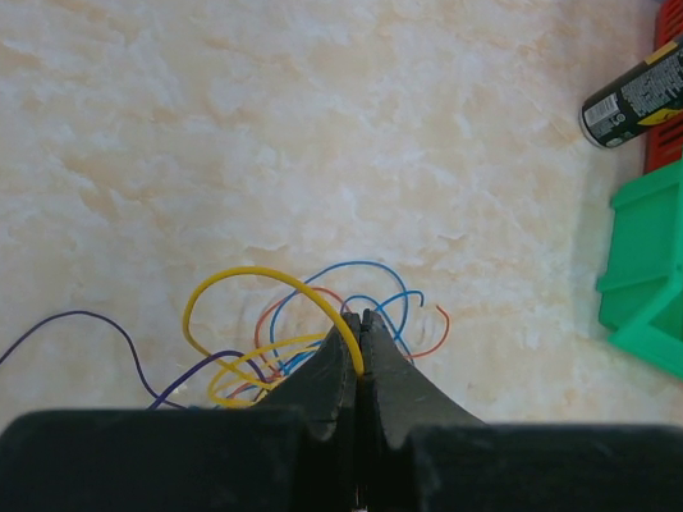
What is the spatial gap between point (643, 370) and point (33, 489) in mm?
500

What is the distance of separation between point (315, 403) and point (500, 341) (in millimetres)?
334

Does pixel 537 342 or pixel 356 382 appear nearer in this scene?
pixel 356 382

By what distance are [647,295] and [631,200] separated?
10.8 cm

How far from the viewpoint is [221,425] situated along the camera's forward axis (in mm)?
34

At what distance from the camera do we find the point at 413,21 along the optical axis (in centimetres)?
44.2

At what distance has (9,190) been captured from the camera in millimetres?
296

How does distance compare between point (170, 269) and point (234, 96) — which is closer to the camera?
point (170, 269)

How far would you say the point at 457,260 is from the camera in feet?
1.284

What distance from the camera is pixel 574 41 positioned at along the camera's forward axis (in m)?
0.515

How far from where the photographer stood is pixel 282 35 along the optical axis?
389 millimetres

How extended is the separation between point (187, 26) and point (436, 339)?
0.955ft

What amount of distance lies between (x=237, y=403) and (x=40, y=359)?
11.2cm

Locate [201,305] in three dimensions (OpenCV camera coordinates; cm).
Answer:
(-8.8, 3.1, 31.6)

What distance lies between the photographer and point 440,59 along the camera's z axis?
44.1cm

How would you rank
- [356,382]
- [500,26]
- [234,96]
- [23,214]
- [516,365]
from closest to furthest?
1. [356,382]
2. [23,214]
3. [234,96]
4. [516,365]
5. [500,26]

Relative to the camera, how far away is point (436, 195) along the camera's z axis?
0.401 metres

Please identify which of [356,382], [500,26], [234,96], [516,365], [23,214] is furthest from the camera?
[500,26]

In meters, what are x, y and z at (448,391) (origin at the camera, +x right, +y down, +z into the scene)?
(0.078, 0.098, 0.359)

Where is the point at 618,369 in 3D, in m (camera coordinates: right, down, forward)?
(0.240, 0.098, 0.421)

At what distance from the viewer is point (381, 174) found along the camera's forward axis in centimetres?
38.8

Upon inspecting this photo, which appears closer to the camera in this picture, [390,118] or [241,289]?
[241,289]

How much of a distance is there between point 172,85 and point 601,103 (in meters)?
0.376
